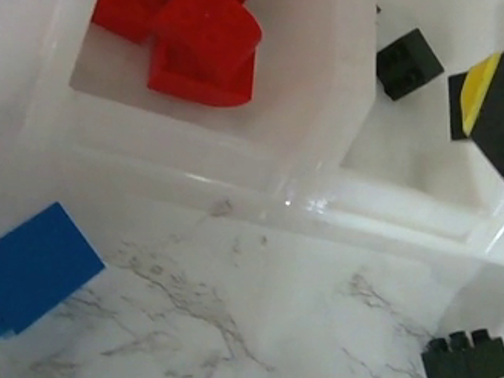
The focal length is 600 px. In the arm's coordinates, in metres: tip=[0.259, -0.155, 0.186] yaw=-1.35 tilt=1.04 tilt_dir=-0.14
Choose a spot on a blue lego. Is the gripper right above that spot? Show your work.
Blue lego: at (42, 261)
Spot straight below the gripper: (43, 355)
Offset right in the image ≈ -0.011 m
Offset up in the image ≈ 0.030 m
Image right, in the arm's axes = (cos(yaw), sin(yaw)) = (cos(-1.35), sin(-1.35)) = (0.219, -0.976)
Image up, in the arm's axes = (-sin(yaw), cos(yaw)) = (0.976, 0.219)
Move = offset right * image right + offset up * image up = -0.011 * (0.219, -0.976) + 0.030 * (0.976, 0.219) = (0.027, 0.017) m
New position = tip + move = (0.259, -0.155) + (0.027, 0.017) = (0.286, -0.138) m
Length of the move = sqrt(0.027^2 + 0.017^2) = 0.032 m
Lined up (within 0.02 m)? 0.032 >= 0.02, so no
